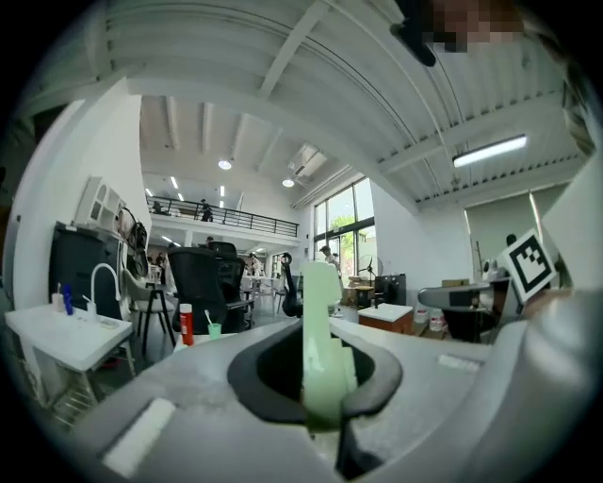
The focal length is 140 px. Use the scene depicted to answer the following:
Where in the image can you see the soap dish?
(322, 330)

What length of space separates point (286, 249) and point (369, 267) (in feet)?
16.317

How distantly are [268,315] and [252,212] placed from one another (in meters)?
5.265

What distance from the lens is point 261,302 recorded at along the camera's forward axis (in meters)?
3.493

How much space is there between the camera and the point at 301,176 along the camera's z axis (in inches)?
243.99

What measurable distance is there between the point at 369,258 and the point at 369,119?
146.45 inches

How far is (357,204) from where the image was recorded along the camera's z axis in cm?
489.3

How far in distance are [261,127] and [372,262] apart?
19.619 feet

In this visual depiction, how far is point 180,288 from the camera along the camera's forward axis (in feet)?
2.590

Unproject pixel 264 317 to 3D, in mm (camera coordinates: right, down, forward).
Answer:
(-760, 1342, 2433)

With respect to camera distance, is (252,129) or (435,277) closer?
(435,277)

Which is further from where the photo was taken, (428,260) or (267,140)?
(267,140)

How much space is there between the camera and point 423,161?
5.480 feet

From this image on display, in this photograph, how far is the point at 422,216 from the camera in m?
2.841

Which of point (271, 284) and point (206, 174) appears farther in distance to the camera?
point (206, 174)

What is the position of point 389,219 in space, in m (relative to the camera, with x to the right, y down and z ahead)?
(2.338, -0.723, 3.577)

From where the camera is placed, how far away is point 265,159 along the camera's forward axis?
5.616 meters

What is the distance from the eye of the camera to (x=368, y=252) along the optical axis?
4.316 metres
